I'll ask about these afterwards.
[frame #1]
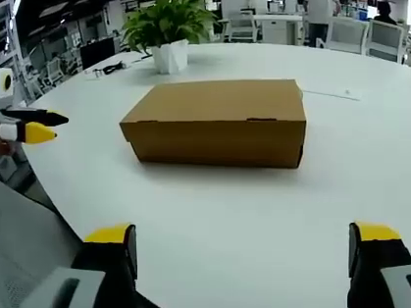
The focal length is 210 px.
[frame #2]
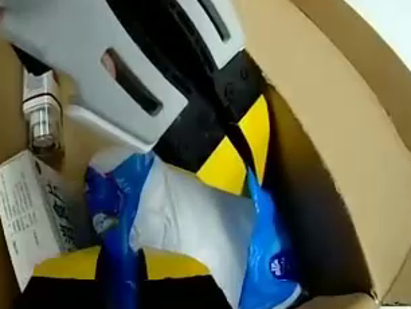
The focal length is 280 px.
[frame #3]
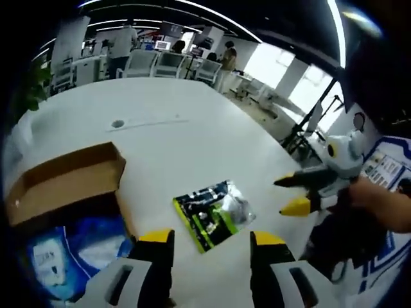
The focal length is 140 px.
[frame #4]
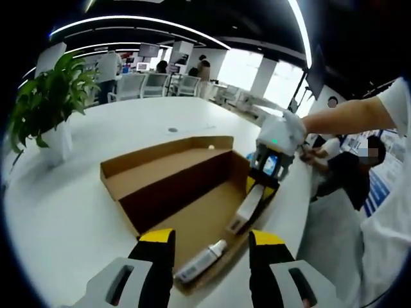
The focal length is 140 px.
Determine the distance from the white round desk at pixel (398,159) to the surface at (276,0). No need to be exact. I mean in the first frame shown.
6158 mm.
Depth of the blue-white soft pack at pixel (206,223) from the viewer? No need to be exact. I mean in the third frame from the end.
133 mm.
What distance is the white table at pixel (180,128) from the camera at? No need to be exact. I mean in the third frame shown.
420 mm.
